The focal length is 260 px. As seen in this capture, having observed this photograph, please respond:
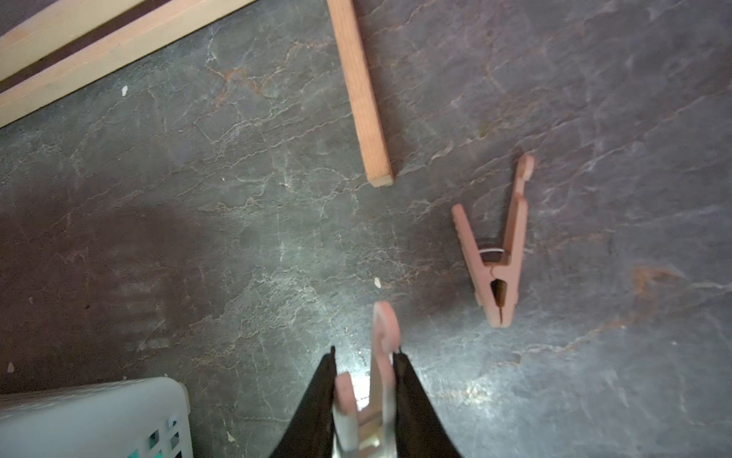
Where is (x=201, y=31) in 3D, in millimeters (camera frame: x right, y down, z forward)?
(-113, -127, 181)

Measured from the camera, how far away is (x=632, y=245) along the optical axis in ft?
0.402

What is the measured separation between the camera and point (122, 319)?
191 millimetres

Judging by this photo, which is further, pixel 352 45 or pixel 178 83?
pixel 178 83

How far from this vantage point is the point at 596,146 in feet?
0.416

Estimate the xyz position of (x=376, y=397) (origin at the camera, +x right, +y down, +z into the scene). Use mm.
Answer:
(5, 54, 86)

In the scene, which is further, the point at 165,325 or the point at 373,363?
the point at 165,325

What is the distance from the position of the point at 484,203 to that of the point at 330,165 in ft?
0.296

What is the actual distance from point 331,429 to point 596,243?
143 mm

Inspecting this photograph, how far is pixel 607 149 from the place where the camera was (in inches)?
4.95

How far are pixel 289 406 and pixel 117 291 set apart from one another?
6.08 inches

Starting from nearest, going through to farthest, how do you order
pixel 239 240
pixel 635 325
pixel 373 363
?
1. pixel 373 363
2. pixel 635 325
3. pixel 239 240

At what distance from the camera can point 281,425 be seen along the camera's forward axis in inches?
6.27

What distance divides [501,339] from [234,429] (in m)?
0.173

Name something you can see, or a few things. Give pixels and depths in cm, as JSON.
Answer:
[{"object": "loose clothespin", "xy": [498, 253], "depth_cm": 13.3}, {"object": "dark bench", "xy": [238, 197], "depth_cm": 17.2}, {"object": "held clothespin", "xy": [382, 357], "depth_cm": 8.9}]

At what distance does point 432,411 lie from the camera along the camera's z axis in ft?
0.197

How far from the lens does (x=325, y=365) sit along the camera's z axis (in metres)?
0.083

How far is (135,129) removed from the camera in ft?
0.634
